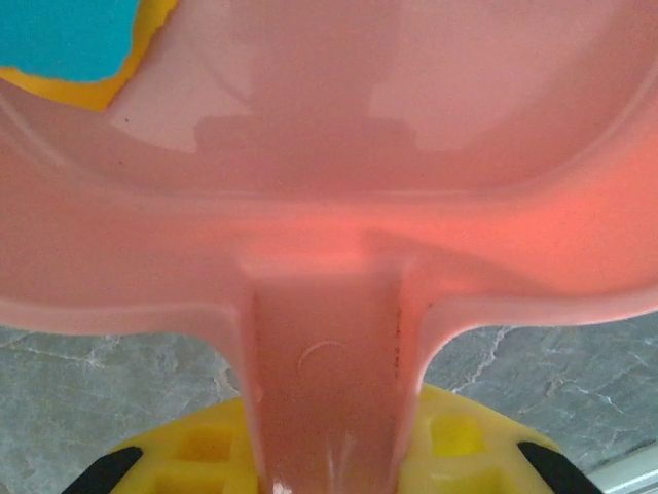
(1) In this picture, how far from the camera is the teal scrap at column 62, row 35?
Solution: roughly 6.1 centimetres
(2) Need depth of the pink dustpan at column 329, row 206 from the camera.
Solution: roughly 7.3 centimetres
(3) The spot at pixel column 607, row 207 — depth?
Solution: roughly 6.7 centimetres
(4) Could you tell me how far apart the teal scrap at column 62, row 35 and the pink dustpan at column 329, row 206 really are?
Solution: roughly 5.0 centimetres
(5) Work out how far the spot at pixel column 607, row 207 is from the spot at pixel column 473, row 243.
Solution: roughly 2.3 centimetres
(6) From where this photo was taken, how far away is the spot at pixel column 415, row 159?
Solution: roughly 7.6 centimetres
